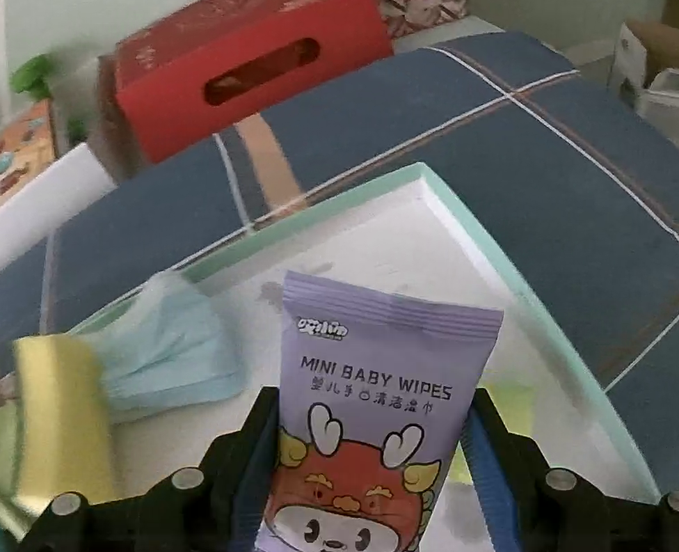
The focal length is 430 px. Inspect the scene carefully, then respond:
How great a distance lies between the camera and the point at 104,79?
1.675 ft

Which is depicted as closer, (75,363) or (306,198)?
(75,363)

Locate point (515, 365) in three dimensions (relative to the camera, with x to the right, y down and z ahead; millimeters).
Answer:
(91, 46, 206)

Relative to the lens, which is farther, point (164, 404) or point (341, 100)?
point (341, 100)

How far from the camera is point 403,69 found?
0.380 metres

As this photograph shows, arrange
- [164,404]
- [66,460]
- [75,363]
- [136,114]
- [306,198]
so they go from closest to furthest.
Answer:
1. [66,460]
2. [75,363]
3. [164,404]
4. [306,198]
5. [136,114]

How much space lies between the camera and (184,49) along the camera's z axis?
43.5 cm

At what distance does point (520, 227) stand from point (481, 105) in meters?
0.133

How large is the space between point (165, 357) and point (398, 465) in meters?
0.164

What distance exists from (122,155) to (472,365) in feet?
1.707

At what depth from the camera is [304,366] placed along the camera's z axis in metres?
0.100

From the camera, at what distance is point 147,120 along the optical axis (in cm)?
43.6

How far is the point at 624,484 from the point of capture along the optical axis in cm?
15.5

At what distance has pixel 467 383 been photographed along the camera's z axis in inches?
3.79

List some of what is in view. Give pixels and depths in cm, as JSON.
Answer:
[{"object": "wipes packet", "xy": [361, 442], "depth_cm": 9.8}, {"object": "white mint-rimmed tray", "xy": [360, 250], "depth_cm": 26.5}]

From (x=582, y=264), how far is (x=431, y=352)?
0.584 ft

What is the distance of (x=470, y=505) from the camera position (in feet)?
0.575

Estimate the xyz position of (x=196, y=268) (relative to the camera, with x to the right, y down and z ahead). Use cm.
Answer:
(-8.8, -0.5, 25.3)
